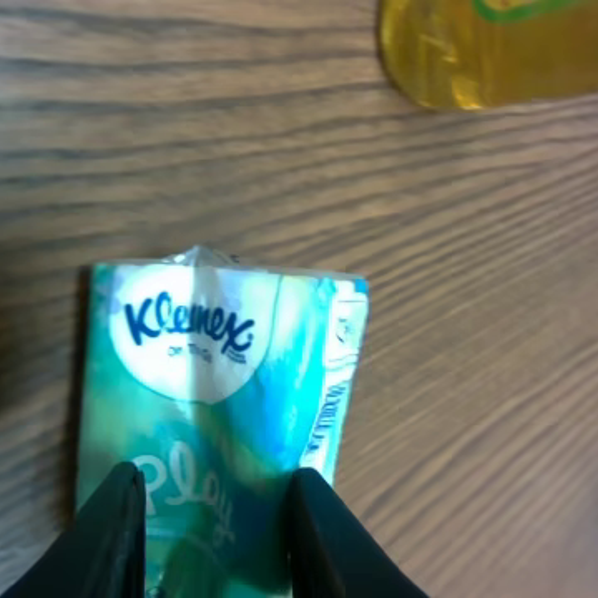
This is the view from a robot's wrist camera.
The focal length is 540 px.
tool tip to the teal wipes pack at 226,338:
1.2 in
